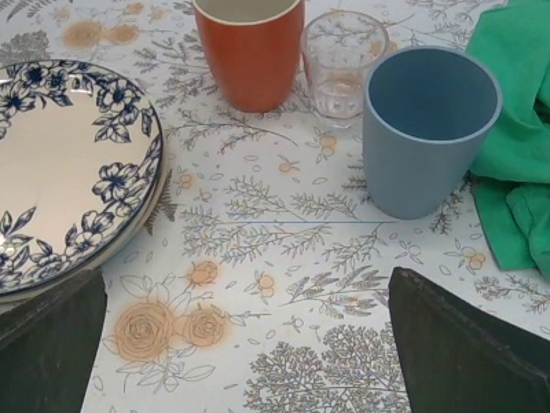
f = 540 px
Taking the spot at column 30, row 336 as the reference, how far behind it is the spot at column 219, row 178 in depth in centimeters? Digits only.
32.3
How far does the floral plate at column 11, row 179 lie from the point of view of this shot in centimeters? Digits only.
39.0
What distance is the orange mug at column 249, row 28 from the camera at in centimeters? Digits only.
36.2
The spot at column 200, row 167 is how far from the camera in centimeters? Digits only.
42.8
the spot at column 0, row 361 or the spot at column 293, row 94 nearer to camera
spot at column 0, row 361
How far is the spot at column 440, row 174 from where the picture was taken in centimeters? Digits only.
32.8
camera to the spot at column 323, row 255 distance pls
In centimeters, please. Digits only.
38.3
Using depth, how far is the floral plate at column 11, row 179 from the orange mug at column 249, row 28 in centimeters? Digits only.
20.6
